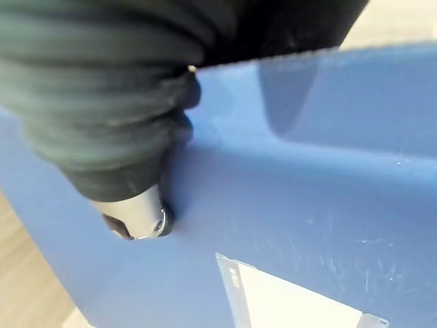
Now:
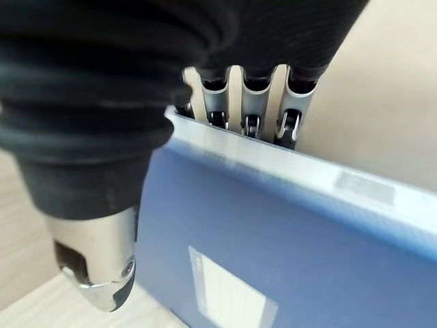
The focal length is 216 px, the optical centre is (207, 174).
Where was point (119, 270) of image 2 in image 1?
on the gripper
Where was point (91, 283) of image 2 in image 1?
on the gripper
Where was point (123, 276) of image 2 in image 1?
on the gripper
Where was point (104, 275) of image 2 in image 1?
on the gripper
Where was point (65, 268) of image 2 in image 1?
on the gripper
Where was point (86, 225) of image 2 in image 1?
on the gripper
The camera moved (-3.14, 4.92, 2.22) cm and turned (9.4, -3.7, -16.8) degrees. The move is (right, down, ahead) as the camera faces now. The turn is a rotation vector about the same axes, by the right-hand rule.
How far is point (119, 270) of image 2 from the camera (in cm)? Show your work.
Same point in image 1: it moves with the camera, so can't triangulate
Depth: about 7.7 cm
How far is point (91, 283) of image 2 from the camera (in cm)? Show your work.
Same point in image 1: it moves with the camera, so can't triangulate
Depth: about 7.4 cm
